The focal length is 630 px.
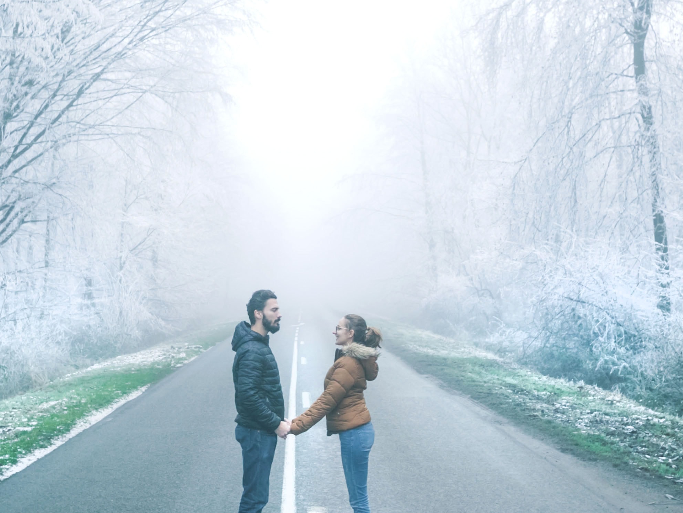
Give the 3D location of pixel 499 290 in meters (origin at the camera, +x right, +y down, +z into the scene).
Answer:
(5.86, 1.29, 23.81)

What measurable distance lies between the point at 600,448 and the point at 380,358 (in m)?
10.2

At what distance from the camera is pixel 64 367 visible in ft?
55.9

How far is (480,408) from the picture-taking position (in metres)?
11.0

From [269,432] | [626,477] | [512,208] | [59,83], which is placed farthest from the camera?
[512,208]

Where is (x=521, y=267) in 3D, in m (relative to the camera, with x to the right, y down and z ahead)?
(4.99, 0.30, 17.87)

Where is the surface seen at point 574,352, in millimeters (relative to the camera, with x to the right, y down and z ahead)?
(5405, 2256, 14976)

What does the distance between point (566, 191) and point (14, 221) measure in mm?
13874

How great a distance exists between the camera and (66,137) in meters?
14.7

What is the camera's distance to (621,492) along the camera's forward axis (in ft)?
21.4

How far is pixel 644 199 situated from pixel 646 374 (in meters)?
4.46

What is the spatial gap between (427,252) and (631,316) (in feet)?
72.9

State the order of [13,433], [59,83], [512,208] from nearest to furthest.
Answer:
[13,433]
[59,83]
[512,208]

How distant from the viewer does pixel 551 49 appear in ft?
49.8

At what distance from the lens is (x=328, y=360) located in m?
17.2

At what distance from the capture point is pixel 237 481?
6.80 metres

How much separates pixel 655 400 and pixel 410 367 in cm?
601

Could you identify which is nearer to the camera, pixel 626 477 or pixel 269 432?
pixel 269 432

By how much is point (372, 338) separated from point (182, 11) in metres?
12.4

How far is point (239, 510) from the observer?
15.5ft

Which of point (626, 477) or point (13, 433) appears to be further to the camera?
point (13, 433)

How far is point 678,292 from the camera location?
1190 centimetres

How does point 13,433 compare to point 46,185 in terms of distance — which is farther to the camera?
point 46,185
